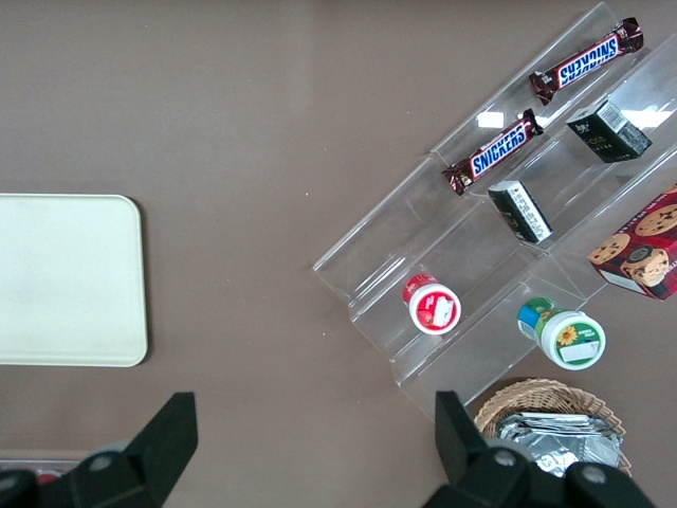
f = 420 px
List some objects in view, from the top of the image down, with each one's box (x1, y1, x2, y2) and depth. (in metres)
clear plastic organizer: [313, 4, 677, 416], 0.597 m
chocolate bar: [442, 109, 543, 195], 0.513 m
white red round container: [403, 274, 461, 334], 0.405 m
white green round container: [517, 297, 606, 370], 0.378 m
wicker basket: [475, 379, 632, 475], 0.613 m

